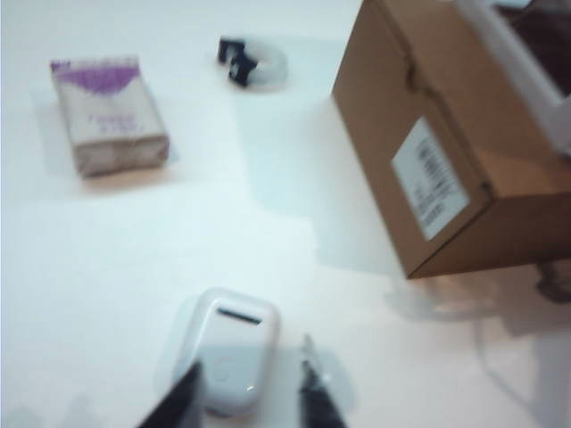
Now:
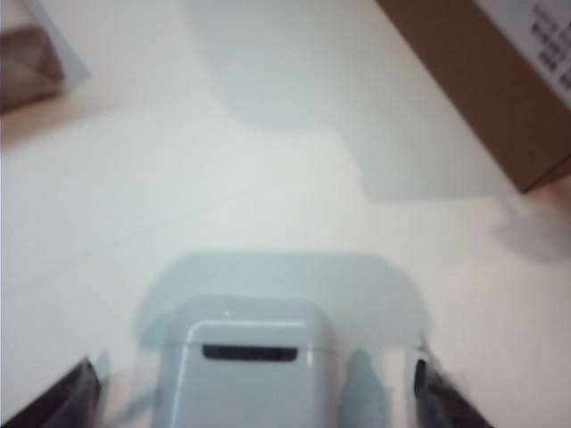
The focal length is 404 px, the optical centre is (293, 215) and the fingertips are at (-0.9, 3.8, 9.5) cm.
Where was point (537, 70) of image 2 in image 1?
[415, 213]
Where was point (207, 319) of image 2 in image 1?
[222, 298]
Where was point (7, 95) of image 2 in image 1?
[136, 163]
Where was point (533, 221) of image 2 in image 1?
[409, 295]
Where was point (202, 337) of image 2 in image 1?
[218, 305]
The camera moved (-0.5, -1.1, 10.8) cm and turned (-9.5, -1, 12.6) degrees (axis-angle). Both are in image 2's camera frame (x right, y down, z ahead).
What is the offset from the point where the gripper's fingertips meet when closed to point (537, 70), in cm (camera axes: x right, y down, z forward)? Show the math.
In image 1: (415, 213)
Lens distortion: small
Corrected for the turn = (415, 213) rotated by (9.5, 1, -12.6) degrees = (414, 117)
Parallax in x = 414 - 537 = -123 px
Pixels from centre = 414 - 293 = 121 px
Depth = (focal length * move right - pixels from centre * move ahead) / parallax = (404 * (-0.5) - 121 * 10.8) / (-123) = (-202 - 1306.8) / (-123) = -1508.8 / (-123) = 12.3 cm
Right of the camera = (x - centre x) * depth / focal length = (537 - 293) * 12.3 / 404 = 7.4 cm
Down from the camera = (y - centre y) * depth / focal length = (70 - 215) * 12.3 / 404 = -4.4 cm
Offset = (right, down, depth) - fingertips = (7.4, -4.4, 12.3) - (-0.9, 3.8, 9.5) = (8.3, -8.2, 2.8) cm
Is that point where the fingertips would close? no
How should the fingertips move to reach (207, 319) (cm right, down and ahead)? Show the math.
In image 1: (222, 298)
Lens distortion: small
Corrected for the turn = (222, 298) rotated by (9.5, 1, -12.6) degrees = (243, 243)
Parallax in y = 243 - 319 = -76 px
Pixels from centre = 243 - 215 = 28 px
Depth = (focal length * move down - pixels from centre * move ahead) / parallax = (404 * (-1.1) - 28 * 10.8) / (-76) = (-444.4 - 302.4) / (-76) = -746.8 / (-76) = 9.8 cm
Right of the camera = (x - centre x) * depth / focal length = (207 - 293) * 9.8 / 404 = -2.1 cm
Down from the camera = (y - centre y) * depth / focal length = (319 - 215) * 9.8 / 404 = 2.5 cm
Offset = (right, down, depth) - fingertips = (-2.1, 2.5, 9.8) - (-0.9, 3.8, 9.5) = (-1.2, -1.3, 0.3) cm
Is that point where the fingertips would close? maybe
